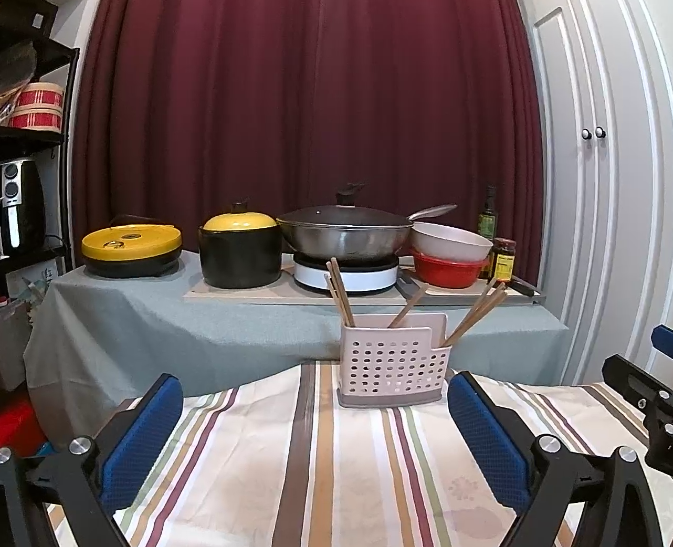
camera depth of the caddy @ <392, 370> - 50 cm.
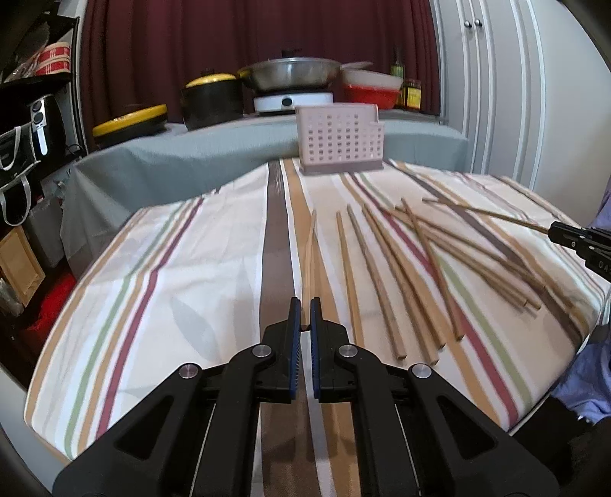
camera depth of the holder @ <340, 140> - 44 cm.
